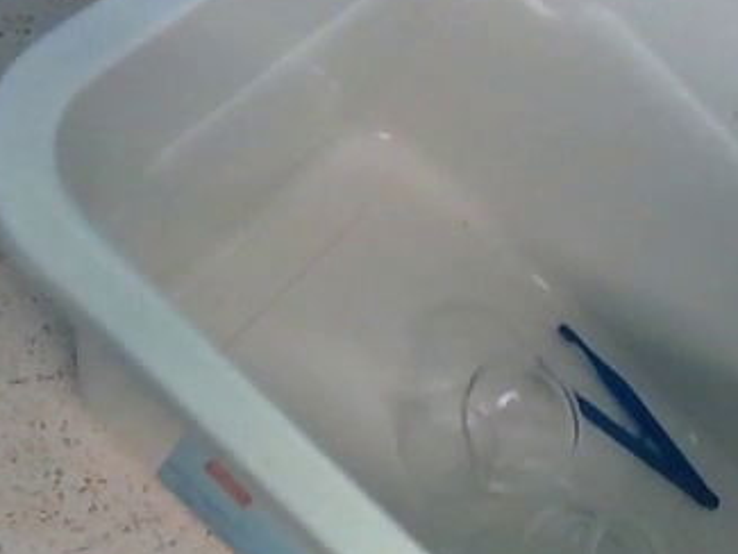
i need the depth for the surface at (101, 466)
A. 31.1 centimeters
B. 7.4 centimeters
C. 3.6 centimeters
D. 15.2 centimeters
A
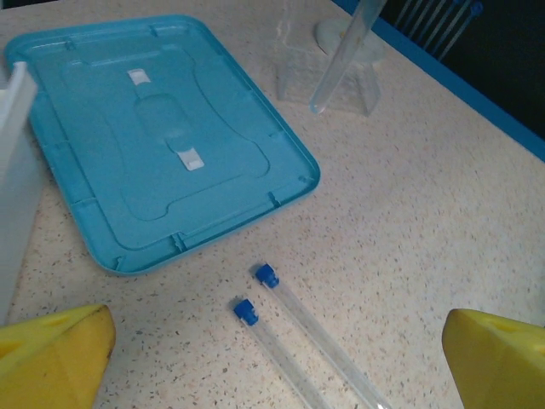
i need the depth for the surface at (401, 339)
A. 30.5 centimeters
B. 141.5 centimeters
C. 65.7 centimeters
A
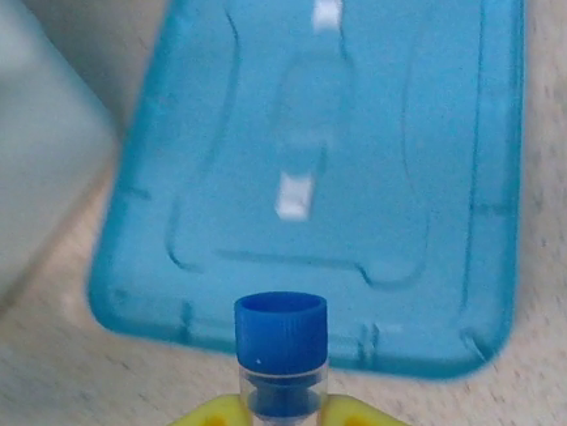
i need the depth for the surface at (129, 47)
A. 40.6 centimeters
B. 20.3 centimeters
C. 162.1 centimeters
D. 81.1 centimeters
A
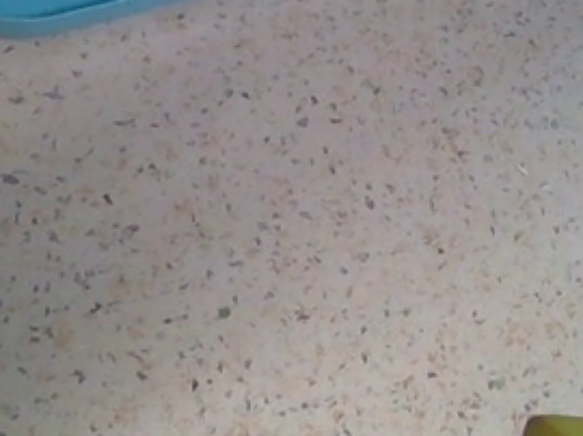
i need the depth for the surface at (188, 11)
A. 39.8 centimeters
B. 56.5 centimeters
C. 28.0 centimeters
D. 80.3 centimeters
C
